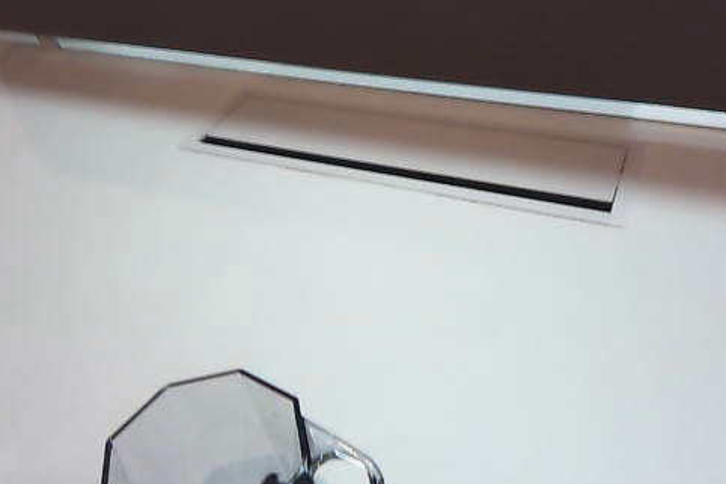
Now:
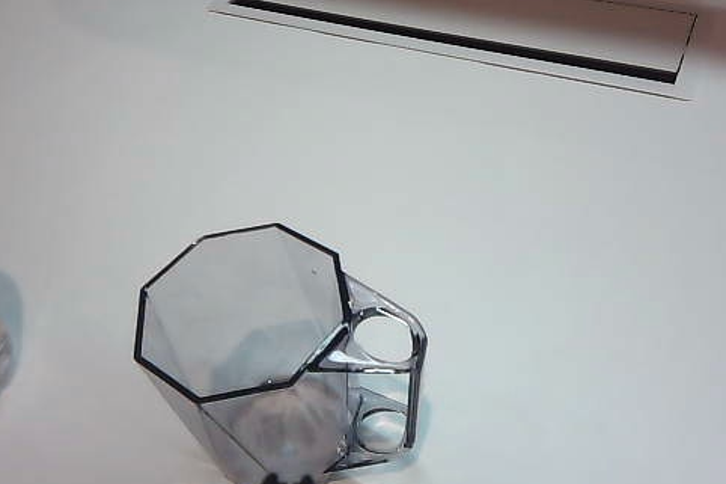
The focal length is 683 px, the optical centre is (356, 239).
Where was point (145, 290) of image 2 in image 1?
[110, 441]
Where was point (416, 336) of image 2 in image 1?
[373, 479]
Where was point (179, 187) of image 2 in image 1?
[147, 322]
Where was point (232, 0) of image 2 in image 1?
[202, 139]
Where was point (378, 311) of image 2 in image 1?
[337, 455]
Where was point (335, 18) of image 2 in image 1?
[298, 155]
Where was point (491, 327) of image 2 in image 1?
[451, 456]
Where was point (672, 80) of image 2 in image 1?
[608, 209]
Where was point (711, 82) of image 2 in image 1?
[644, 209]
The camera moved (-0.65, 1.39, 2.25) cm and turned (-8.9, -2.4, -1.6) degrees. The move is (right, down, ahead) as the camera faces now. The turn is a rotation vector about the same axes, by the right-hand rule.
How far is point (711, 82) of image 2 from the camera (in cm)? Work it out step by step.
In image 1: (644, 209)
Lens distortion: small
Without the rotation = (644, 209) rotated by (8.9, 2.4, 1.6) degrees = (686, 108)
Parallax in y = 108 - 82 = 26 px
Pixels from centre = 108 - 239 = -131 px
Depth = (focal length * move down - pixels from centre * move ahead) / parallax = (683 * 1.39 - (-131) * 2.25) / 26 = (949.37 - (-294.75)) / 26 = 1244.12 / 26 = 47.9 cm
